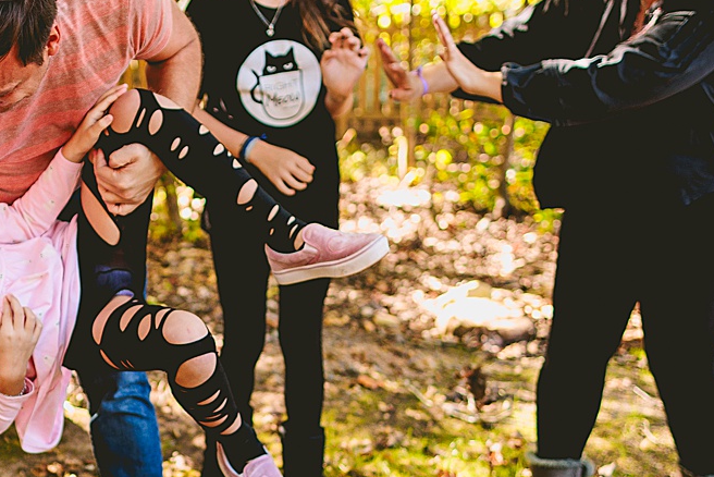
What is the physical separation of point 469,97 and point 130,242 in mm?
1232

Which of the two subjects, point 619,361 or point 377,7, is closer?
point 619,361

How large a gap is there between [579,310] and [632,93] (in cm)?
80

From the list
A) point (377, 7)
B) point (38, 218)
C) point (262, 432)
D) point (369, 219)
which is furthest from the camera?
point (369, 219)

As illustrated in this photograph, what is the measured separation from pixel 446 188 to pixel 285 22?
6.29 m

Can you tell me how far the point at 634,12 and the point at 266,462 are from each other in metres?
1.85

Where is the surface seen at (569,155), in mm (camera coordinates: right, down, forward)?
(687, -265, 3290)

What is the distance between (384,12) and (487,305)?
2.18 m

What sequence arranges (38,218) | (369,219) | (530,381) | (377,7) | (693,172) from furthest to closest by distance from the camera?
(369,219) > (377,7) > (530,381) > (693,172) > (38,218)

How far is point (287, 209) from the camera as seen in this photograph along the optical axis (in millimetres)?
3065

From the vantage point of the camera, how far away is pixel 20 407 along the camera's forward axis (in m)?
2.47

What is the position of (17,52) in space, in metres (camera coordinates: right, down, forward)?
(-0.81, -0.45, 2.18)

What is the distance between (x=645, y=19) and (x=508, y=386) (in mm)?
2433

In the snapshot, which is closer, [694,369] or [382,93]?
[694,369]

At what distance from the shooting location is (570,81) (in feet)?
9.86

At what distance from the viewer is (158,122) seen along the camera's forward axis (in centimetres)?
258

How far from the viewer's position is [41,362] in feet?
8.19

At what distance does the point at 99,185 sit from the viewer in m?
2.59

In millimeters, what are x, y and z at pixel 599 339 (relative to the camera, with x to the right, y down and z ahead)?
(819, 356, 3375)

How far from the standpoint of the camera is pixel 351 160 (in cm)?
1017

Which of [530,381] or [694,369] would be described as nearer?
[694,369]

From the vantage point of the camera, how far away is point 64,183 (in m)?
2.59

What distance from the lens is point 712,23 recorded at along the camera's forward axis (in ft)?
9.74
